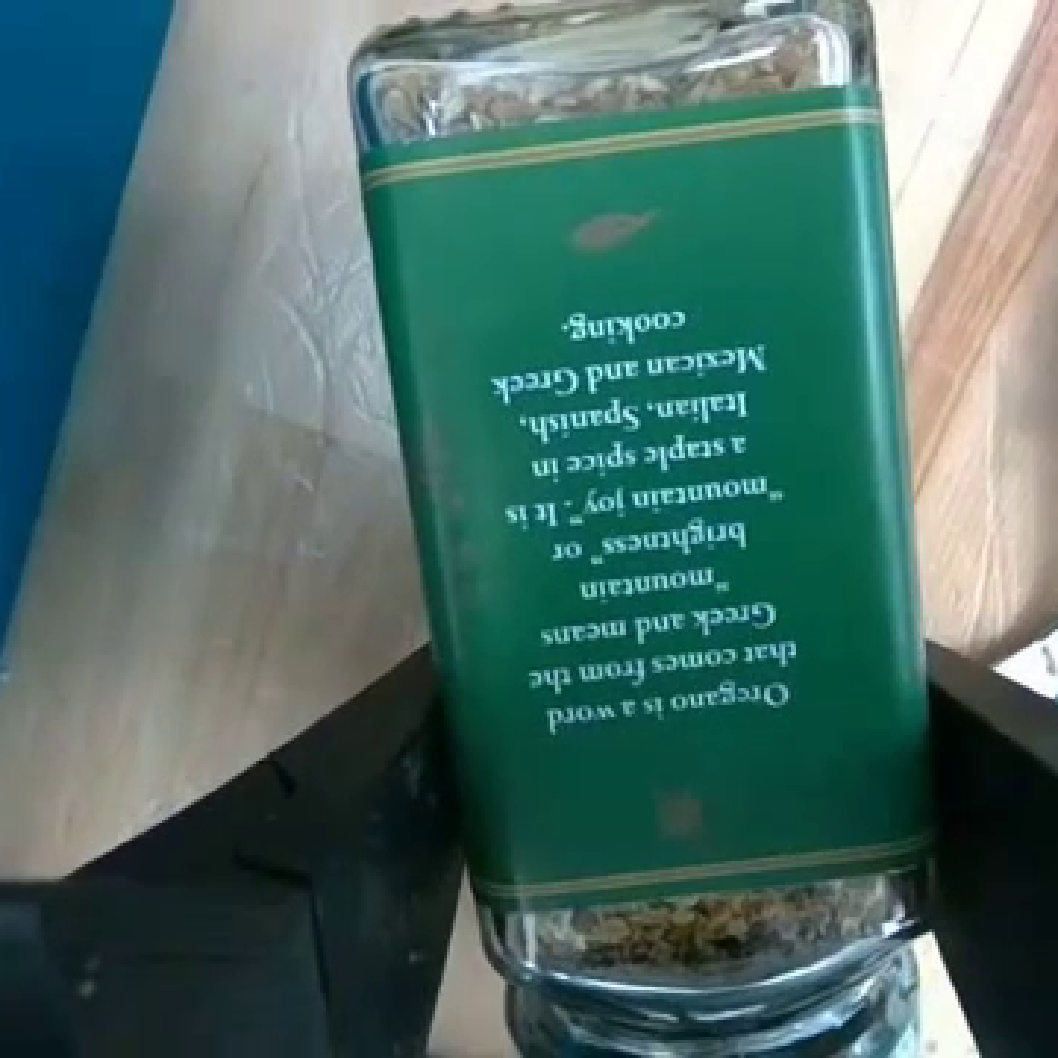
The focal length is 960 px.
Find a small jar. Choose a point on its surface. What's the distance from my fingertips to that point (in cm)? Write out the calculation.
Where the fingertips would meet: pixel (697, 689), depth: about 10.9 cm
Small jar: pixel (624, 145), depth: about 7.4 cm
Forward = object depth - fingertip depth = 7.4 - 10.9 = -3.5 cm
Right of the fingertips: about -0.9 cm
Down from the fingertips: about -4.8 cm
Total distance = sqrt(forward^2 + right^2 + down^2) = sqrt((-3.5)^2 + (-0.9)^2 + (-4.8)^2) = 6.0 cm
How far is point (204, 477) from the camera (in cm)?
12.4
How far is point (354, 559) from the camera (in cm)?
12.5
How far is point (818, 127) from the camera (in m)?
0.073
